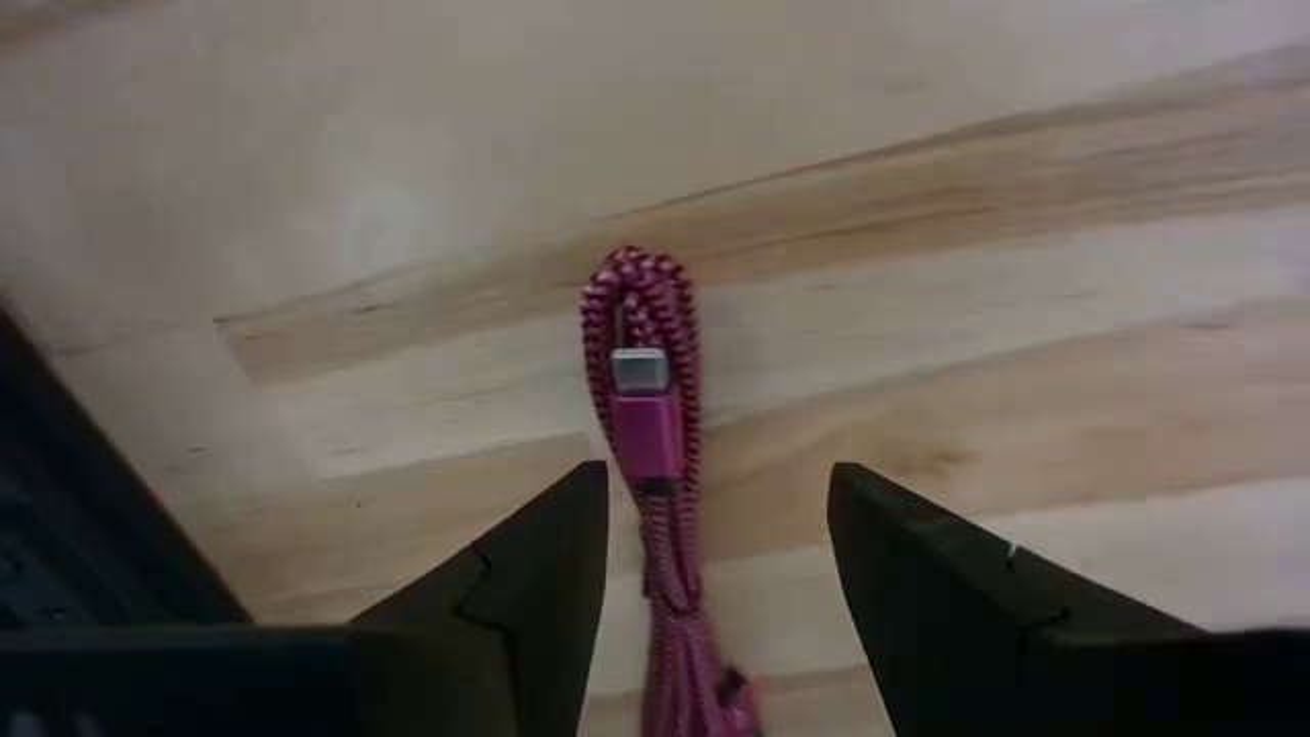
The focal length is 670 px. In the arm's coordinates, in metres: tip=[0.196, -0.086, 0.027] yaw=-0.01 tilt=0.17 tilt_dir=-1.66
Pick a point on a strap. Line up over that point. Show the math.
Strap: pixel (653, 410)
Going straight down, the gripper lands at: (706, 336)
Offset right in the image ≈ -0.013 m
Offset up in the image ≈ -0.006 m
Image right, in the arm's axes = (cos(yaw), sin(yaw)) = (cos(-0.01), sin(-0.01)) = (1.000, -0.010)
Image up, in the arm's axes = (-sin(yaw), cos(yaw)) = (0.010, 1.000)
Move = offset right * image right + offset up * image up = -0.013 * (1.000, -0.010) + (-0.006) * (0.010, 1.000) = (-0.013, -0.006) m
New position = tip + move = (0.196, -0.086) + (-0.013, -0.006) = (0.183, -0.092) m
Distance to move = sqrt((-0.013)^2 + (-0.006)^2) = 0.014 m
Already lined up (within 0.02 m)? 0.014 < 0.02, so yes
